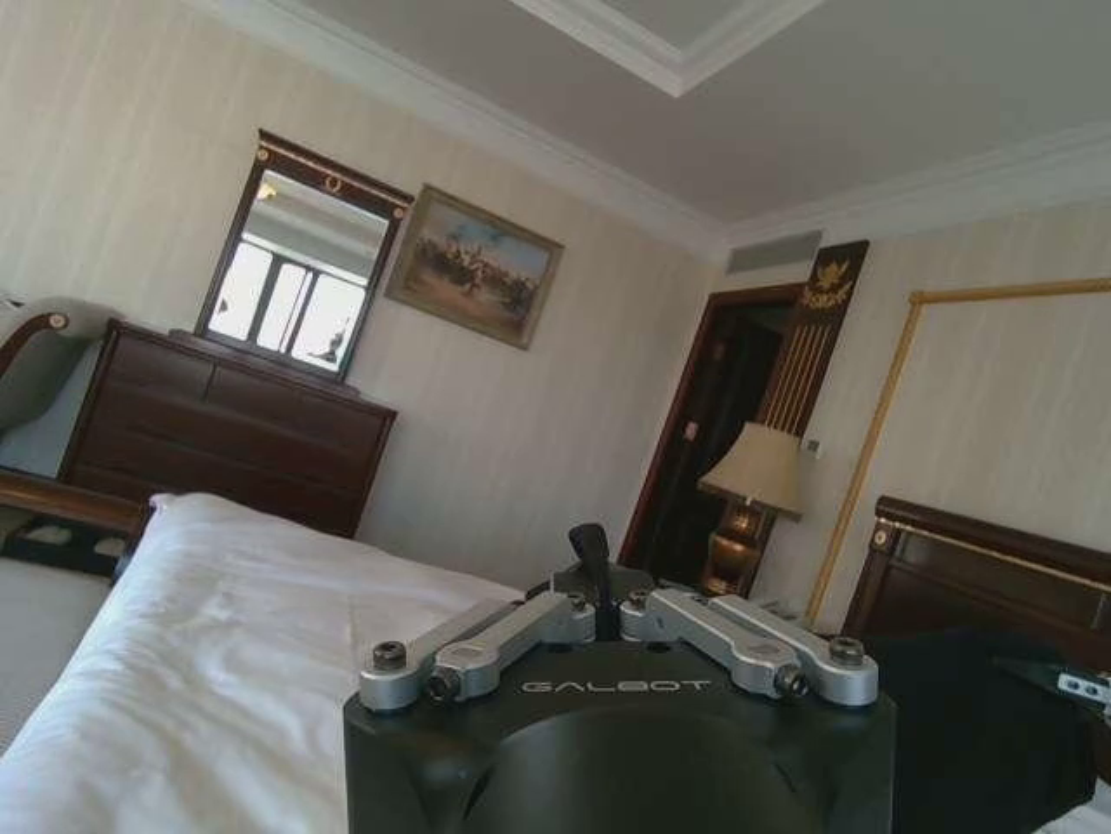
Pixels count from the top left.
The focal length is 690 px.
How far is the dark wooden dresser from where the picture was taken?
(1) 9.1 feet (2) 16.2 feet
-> 1
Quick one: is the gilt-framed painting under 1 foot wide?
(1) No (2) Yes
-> 1
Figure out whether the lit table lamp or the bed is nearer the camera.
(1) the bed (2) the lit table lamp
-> 1
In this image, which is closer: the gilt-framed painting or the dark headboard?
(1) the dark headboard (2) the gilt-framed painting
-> 1
